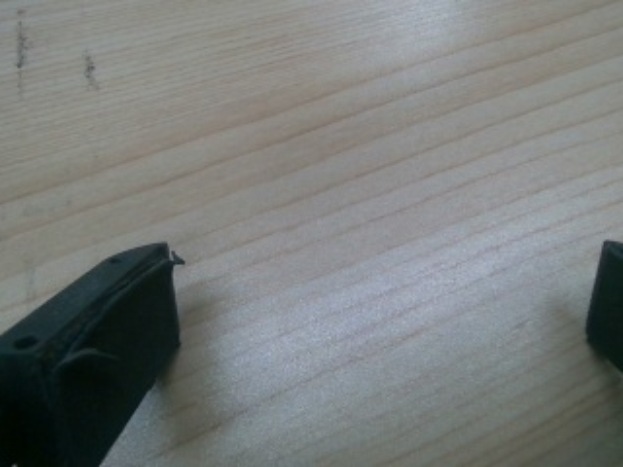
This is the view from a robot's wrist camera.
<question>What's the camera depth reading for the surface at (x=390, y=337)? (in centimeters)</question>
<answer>9.8</answer>
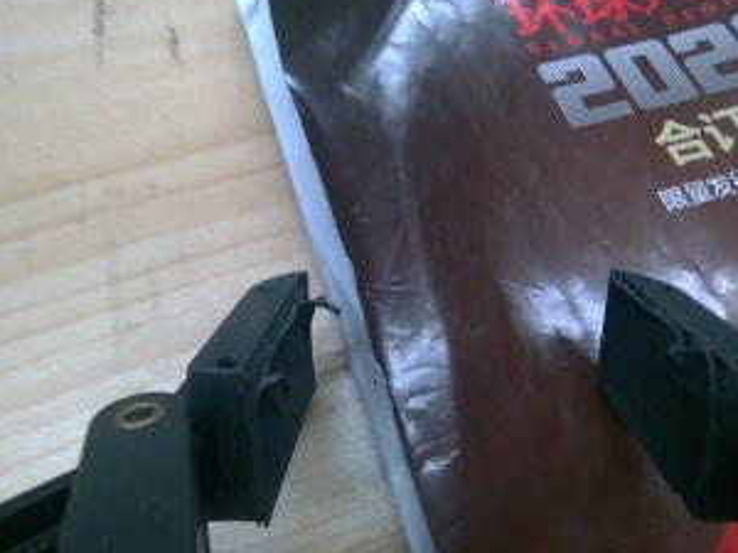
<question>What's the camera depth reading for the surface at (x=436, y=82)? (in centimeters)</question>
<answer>12.3</answer>
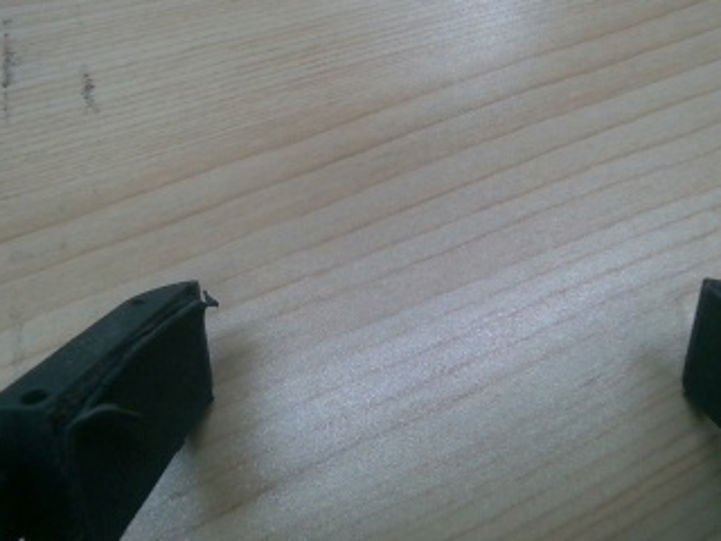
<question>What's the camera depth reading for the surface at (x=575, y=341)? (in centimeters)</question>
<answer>10.1</answer>
